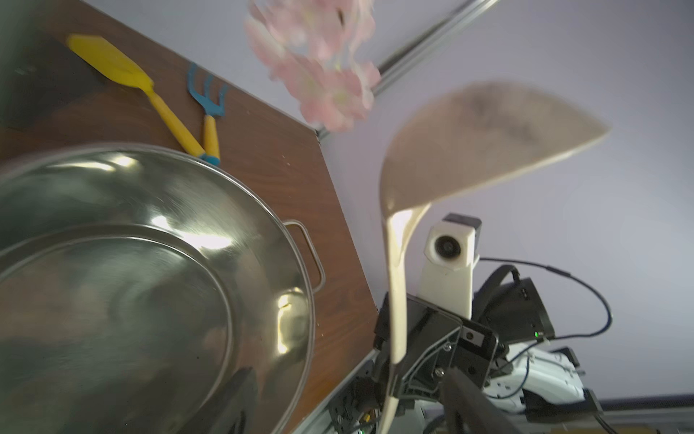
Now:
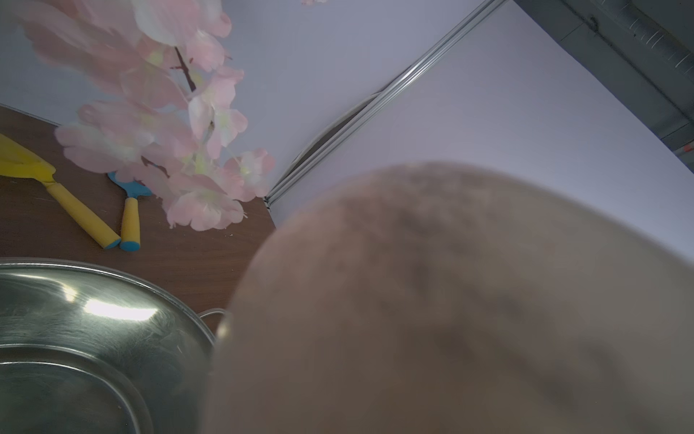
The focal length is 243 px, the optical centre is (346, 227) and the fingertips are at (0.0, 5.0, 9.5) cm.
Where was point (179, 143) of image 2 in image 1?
[325, 42]
